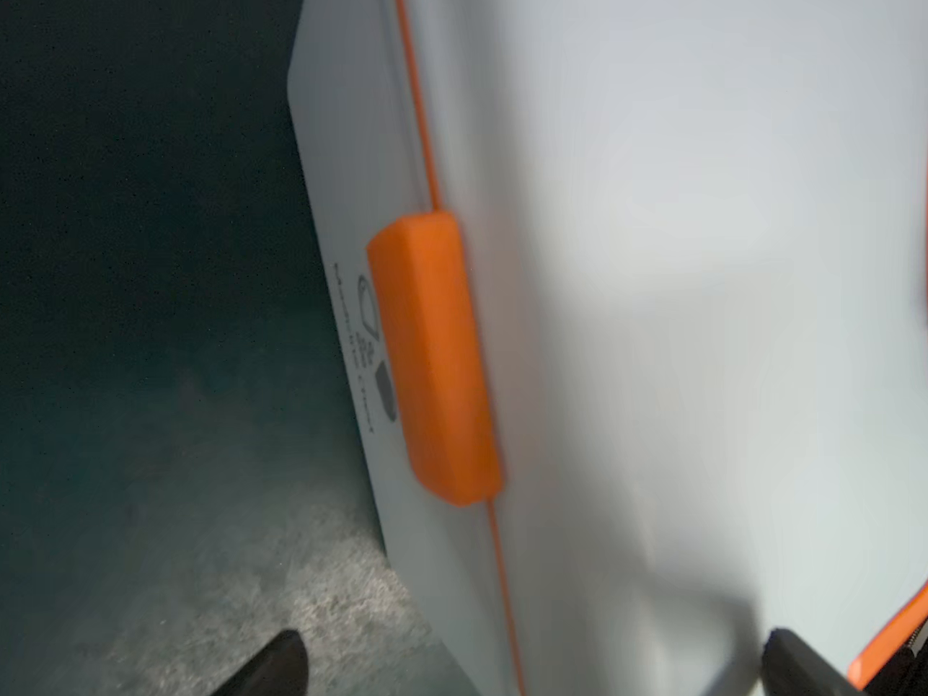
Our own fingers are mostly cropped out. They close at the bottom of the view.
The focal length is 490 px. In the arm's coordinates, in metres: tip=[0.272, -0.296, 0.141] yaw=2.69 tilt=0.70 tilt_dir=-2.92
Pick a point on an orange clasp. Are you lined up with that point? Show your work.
Orange clasp: pixel (440, 360)
Going straight down, the gripper lands at: (533, 667)
Error right in the picture ≈ -0.019 m
Error up in the picture ≈ 0.056 m
Picture right, in the arm's axes = (cos(yaw), sin(yaw)) = (cos(2.69), sin(2.69)) = (-0.900, 0.436)
Picture up, in the arm's axes = (-sin(yaw), cos(yaw)) = (-0.436, -0.900)
Move = error right × picture right + error up × picture up = -0.019 × (-0.900, 0.436) + 0.056 × (-0.436, -0.900) = (-0.007, -0.059) m
New position = tip + move = (0.272, -0.296) + (-0.007, -0.059) = (0.265, -0.355) m
Length of the move = √((-0.007)² + (-0.059)²) = 0.059 m
Lined up (within 0.02 m)? 0.059 ≥ 0.02, so no
